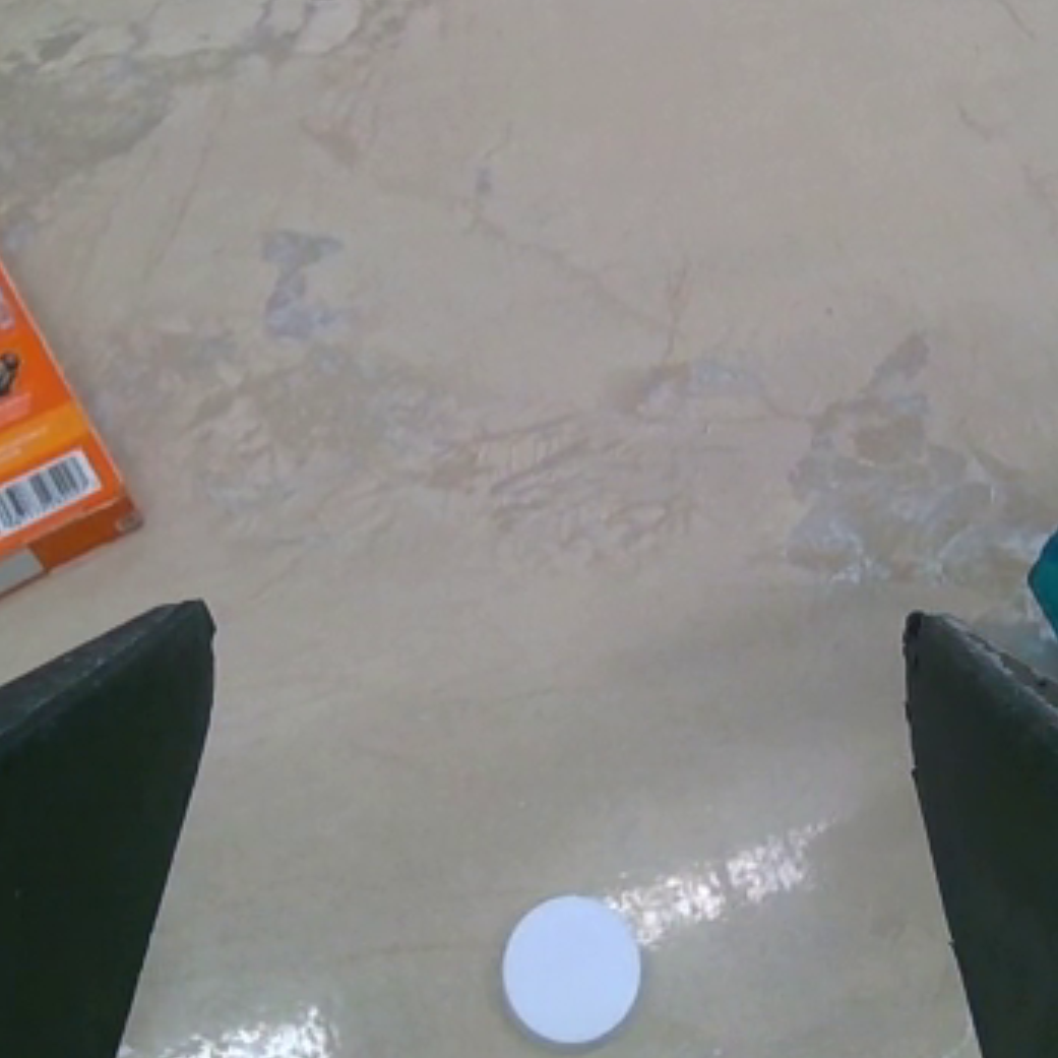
true width of the white round cap near (x=571, y=968) - 38 mm.
the white round cap near (x=571, y=968) depth (from camera) - 329 mm.
